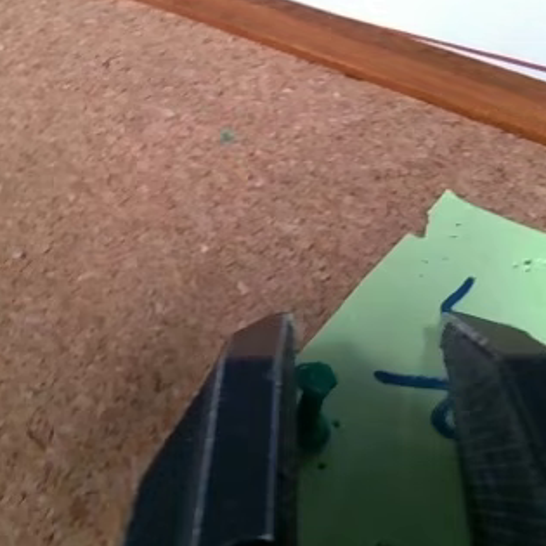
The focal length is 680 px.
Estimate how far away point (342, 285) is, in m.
0.121
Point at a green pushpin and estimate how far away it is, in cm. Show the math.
Location: (316, 378)
Edge pixels: (316, 363), (316, 449)
Size in pixels = 449 - 363 = 86 px
Actual size ~ 1.3 cm
Depth = focal length * actual size / size in pixels = 680 * 1.3 / 86 = 10.3 cm
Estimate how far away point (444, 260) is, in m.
0.123
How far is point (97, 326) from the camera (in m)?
0.117
